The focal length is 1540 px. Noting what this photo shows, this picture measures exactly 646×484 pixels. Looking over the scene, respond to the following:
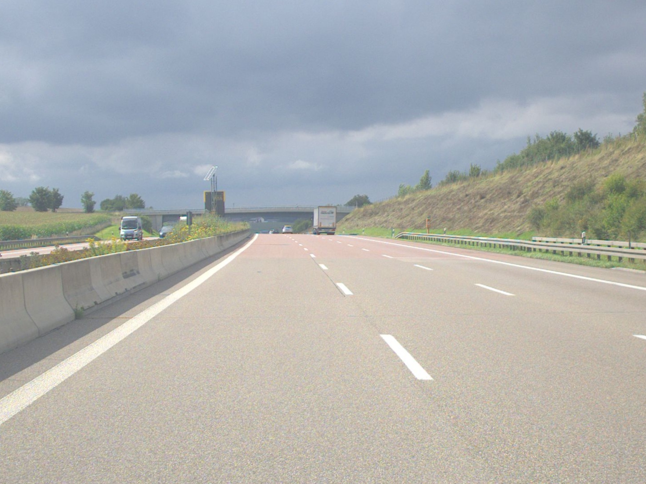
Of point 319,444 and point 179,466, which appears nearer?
point 179,466

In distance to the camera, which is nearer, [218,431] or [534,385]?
[218,431]

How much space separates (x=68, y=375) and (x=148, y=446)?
4831 mm

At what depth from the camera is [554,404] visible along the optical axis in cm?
1328

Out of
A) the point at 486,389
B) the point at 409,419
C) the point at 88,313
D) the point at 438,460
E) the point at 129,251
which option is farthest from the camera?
the point at 129,251

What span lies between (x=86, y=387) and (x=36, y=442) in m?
3.49

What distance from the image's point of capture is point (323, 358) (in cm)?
1738

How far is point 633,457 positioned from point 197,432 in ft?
10.3

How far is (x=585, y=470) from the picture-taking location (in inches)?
379

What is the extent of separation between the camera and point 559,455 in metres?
10.2

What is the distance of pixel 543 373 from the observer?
15.9m

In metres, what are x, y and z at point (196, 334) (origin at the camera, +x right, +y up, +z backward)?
(-1.70, -1.23, -20.73)

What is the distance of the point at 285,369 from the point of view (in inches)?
631

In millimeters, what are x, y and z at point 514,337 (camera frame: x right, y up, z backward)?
(2594, -1292, -20898)

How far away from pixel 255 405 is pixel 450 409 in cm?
164

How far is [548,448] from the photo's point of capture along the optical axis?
10638 millimetres

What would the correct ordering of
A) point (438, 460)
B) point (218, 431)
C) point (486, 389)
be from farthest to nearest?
1. point (486, 389)
2. point (218, 431)
3. point (438, 460)

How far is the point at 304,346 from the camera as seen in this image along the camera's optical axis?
19.1 metres

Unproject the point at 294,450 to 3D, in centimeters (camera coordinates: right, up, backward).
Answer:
(-19, -139, -1037)

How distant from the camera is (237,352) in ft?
59.6

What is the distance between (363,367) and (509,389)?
250cm

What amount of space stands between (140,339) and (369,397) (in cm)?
657

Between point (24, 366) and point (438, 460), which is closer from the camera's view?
point (438, 460)
